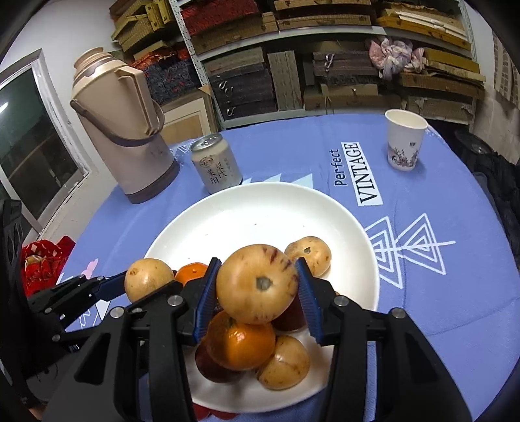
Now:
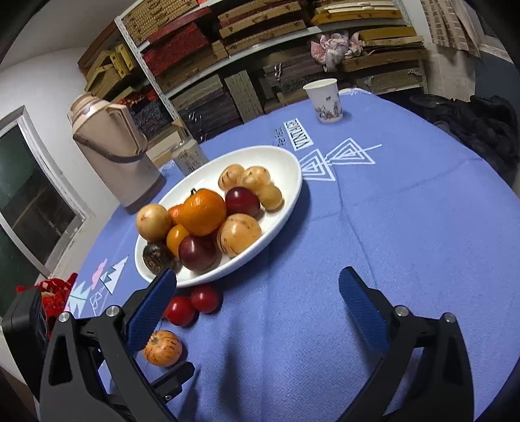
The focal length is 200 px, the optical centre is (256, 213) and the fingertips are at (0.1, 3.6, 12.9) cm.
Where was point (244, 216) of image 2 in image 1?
[296, 354]
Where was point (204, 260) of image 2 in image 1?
[227, 375]
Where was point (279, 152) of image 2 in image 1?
[347, 219]
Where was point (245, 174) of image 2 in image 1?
[300, 252]
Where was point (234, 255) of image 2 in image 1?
[270, 390]
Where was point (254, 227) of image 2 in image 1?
[305, 368]
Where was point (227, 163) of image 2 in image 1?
[267, 198]
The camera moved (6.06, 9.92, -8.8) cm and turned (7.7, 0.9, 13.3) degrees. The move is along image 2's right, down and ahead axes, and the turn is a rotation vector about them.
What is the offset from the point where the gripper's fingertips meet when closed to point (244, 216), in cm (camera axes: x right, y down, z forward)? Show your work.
Match in image 1: (296, 354)
Lens distortion: too large to triangulate
Depth by eye ≈ 18.4 cm
Right of the camera = (x − centre x) × depth ÷ focal length = (244 − 256) × 18.4 ÷ 200 = -1.1 cm
Down from the camera = (y − centre y) × depth ÷ focal length = (216 − 213) × 18.4 ÷ 200 = 0.3 cm
Offset = (right, down, depth) − fingertips = (-1.1, 0.3, 18.4) − (0.1, 3.6, 12.9) = (-1.2, -3.3, 5.5) cm
Would the fingertips close on that exact spot? no
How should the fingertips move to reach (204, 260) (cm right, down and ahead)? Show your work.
Match in image 1: (227, 375)
Lens distortion: too large to triangulate
Depth by eye ≈ 18.6 cm
Right of the camera ≈ -5.1 cm
Down from the camera ≈ 4.5 cm
Offset = (right, down, depth) − fingertips = (-5.1, 4.5, 18.6) − (0.1, 3.6, 12.9) = (-5.2, 0.9, 5.7) cm
Would the fingertips close on that exact spot? no
